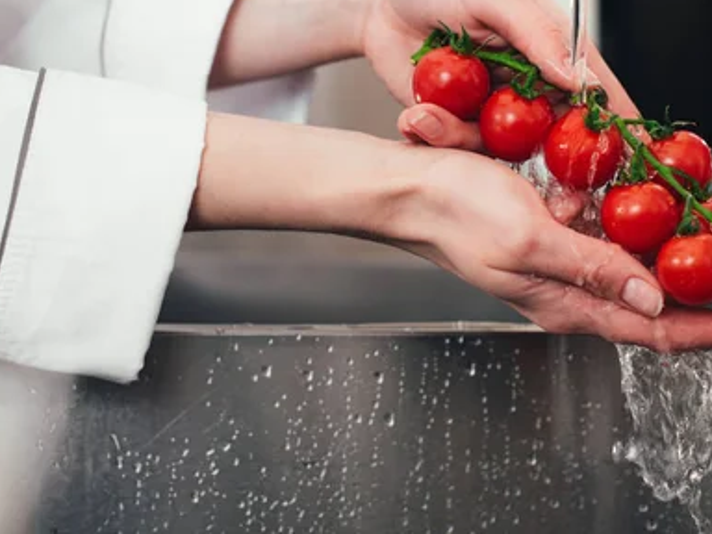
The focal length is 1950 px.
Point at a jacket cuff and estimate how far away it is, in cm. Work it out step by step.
Location: (93, 227)
Opposite edges: (49, 368), (134, 86)
Apparent size = √((134 − 49)² + (368 − 86)²) = 295 px
Real size ≈ 12.0 cm
Distance = focal length × real size / apparent size = 1950 × 12.0 / 295 = 79.3 cm
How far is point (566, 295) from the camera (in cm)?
79.1
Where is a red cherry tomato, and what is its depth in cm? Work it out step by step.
Location: (640, 216)
Opposite edges: (601, 217), (681, 214)
Apparent size = √((681 − 601)² + (217 − 214)²) = 80 px
Real size ≈ 3.2 cm
Distance = focal length × real size / apparent size = 1950 × 3.2 / 80 = 78.0 cm
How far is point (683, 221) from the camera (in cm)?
78.0
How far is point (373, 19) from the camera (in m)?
1.015
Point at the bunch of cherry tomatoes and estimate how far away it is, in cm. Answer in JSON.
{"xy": [612, 171], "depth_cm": 81.4}
